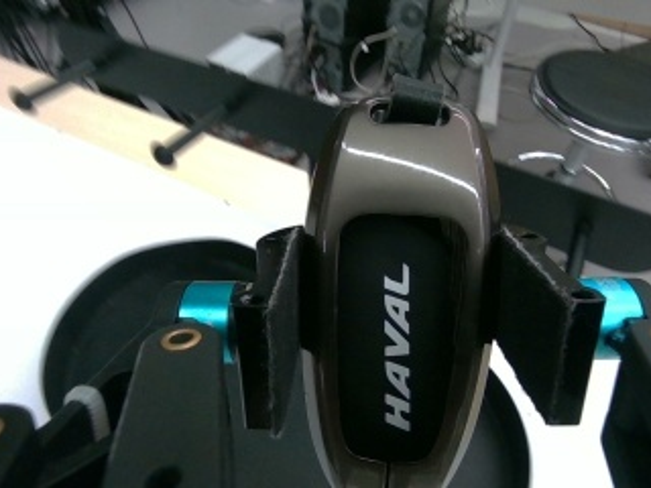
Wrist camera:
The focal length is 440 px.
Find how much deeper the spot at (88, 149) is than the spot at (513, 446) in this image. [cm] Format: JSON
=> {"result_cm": 17.8}
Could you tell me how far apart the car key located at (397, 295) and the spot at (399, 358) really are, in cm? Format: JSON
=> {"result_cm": 1.3}
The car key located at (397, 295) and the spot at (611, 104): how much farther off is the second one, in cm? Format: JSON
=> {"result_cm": 76.4}
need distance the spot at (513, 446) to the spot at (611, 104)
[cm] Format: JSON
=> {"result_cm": 85.3}
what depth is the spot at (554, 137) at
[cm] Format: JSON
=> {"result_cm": 150.3}
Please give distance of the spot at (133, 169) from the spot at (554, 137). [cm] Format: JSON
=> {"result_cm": 149.8}
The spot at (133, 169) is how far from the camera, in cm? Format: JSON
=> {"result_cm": 41.0}
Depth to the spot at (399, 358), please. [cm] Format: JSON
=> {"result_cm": 8.7}
